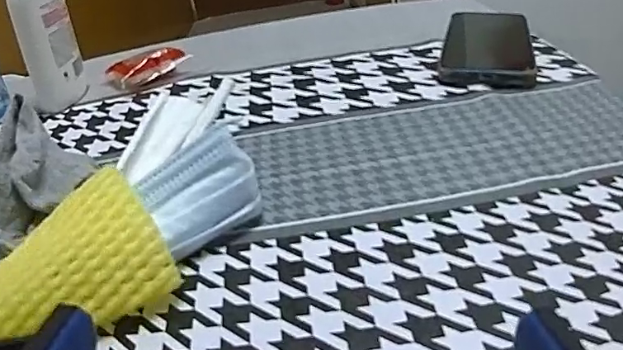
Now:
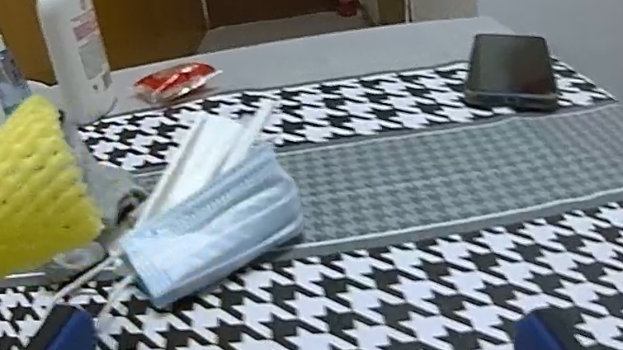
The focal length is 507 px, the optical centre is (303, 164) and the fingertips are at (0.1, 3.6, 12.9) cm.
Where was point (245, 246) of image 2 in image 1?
[198, 229]
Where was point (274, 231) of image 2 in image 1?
[229, 213]
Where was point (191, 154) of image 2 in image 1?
[148, 137]
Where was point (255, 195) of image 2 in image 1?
[209, 175]
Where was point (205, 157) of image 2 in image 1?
[163, 139]
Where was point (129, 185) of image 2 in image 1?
[88, 170]
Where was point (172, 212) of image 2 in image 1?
[125, 195]
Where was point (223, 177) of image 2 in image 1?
[176, 158]
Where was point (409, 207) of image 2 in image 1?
[374, 187]
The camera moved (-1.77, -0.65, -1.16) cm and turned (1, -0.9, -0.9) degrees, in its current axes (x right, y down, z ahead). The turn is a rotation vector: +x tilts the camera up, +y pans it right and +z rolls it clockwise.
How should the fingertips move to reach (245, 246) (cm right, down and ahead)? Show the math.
Match in image 1: (198, 229)
Lens distortion: small
Without the rotation = (198, 229) rotated by (-1, 0.9, 0.9) degrees = (205, 236)
Shift in x = 205 - 245 = -40 px
Pixels from centre = 205 - 303 = -98 px
Depth = (focal length * move right - pixels from centre * move ahead) / shift = (507 * (-1.77) - (-98) * (-1.16)) / (-40) = (-897.39 - 113.68) / (-40) = -1011.07 / (-40) = 25.3 cm
Right of the camera = (x - centre x) * depth / focal length = (245 - 303) * 25.3 / 507 = -2.9 cm
Down from the camera = (y - centre y) * depth / focal length = (246 - 164) * 25.3 / 507 = 4.1 cm
Offset = (right, down, depth) - fingertips = (-2.9, 4.1, 25.3) - (0.1, 3.6, 12.9) = (-3.0, 0.5, 12.4) cm
Between the fingers? no
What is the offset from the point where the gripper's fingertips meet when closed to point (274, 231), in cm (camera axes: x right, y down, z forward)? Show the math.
Match in image 1: (229, 213)
Lens distortion: small
Without the rotation = (229, 213) rotated by (-1, 0.9, 0.9) degrees = (236, 221)
Shift in x = 236 - 274 = -38 px
Pixels from centre = 236 - 303 = -67 px
Depth = (focal length * move right - pixels from centre * move ahead) / shift = (507 * (-1.77) - (-67) * (-1.16)) / (-38) = (-897.39 - 77.72) / (-38) = -975.11 / (-38) = 25.7 cm
Right of the camera = (x - centre x) * depth / focal length = (274 - 303) * 25.7 / 507 = -1.5 cm
Down from the camera = (y - centre y) * depth / focal length = (231 - 164) * 25.7 / 507 = 3.4 cm
Offset = (right, down, depth) - fingertips = (-1.5, 3.4, 25.7) - (0.1, 3.6, 12.9) = (-1.6, -0.2, 12.8) cm
Between the fingers? no
